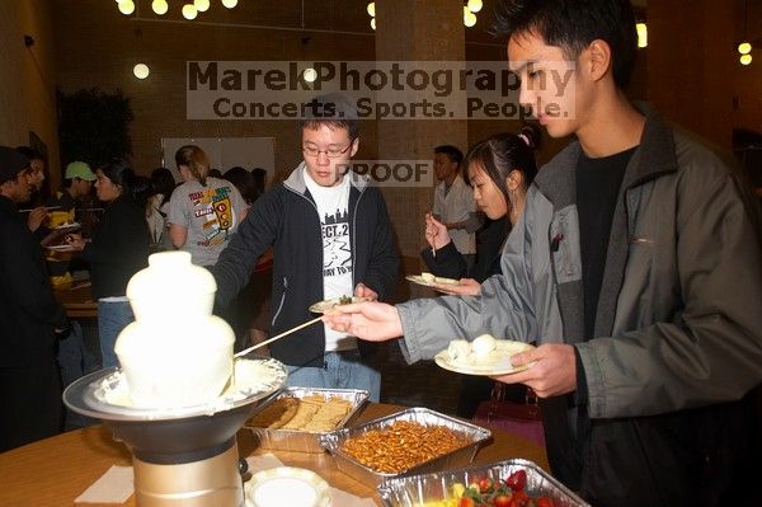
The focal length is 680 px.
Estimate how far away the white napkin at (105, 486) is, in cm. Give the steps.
Opposite edges: (76, 497), (131, 496)
Actual size ≈ 14.4 cm
Size in pixels = √((131 - 76)² + (497 - 496)²) = 55 px
Depth = focal length · actual size / size in pixels = 680 · 14.4 / 55 = 178.0 cm
